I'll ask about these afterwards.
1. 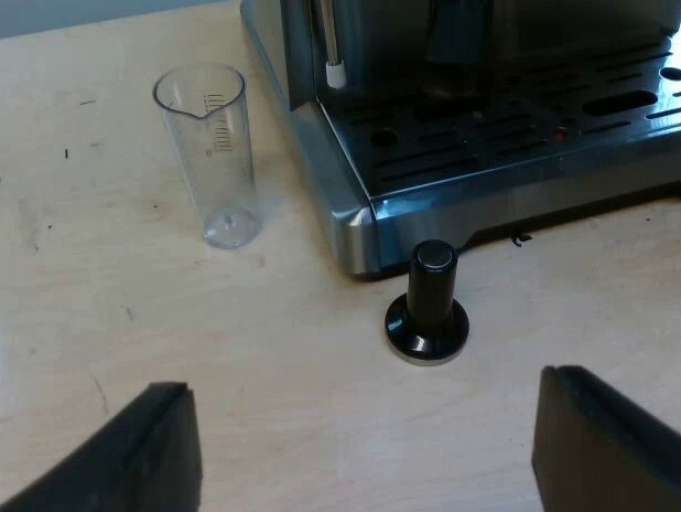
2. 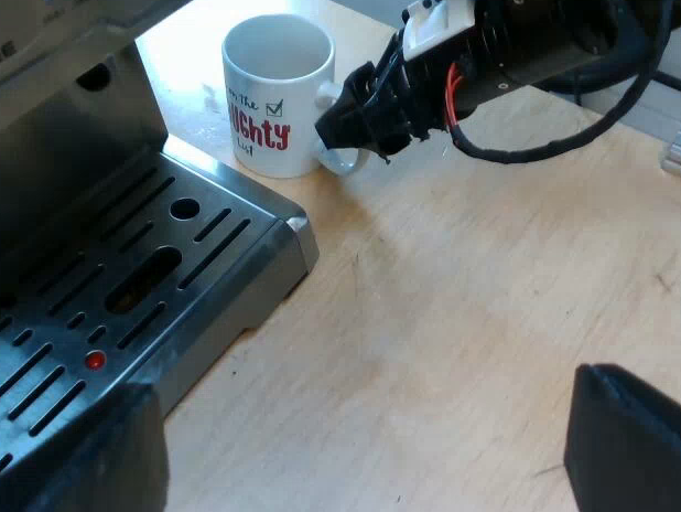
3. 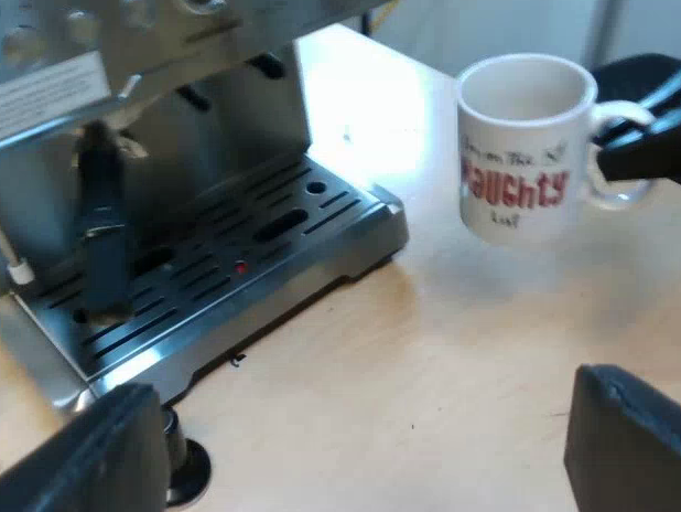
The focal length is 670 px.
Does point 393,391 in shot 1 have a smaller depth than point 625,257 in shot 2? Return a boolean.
true
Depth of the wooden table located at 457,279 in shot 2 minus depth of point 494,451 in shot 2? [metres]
0.079
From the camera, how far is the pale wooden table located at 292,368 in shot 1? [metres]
0.386
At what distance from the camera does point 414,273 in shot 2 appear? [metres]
0.482
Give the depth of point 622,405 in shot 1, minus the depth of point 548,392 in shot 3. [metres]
-0.406
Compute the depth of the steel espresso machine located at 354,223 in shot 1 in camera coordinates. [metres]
0.395
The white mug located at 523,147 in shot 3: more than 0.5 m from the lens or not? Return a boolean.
false
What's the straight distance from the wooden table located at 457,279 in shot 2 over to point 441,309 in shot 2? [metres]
0.030
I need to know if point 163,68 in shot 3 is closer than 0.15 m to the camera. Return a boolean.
false
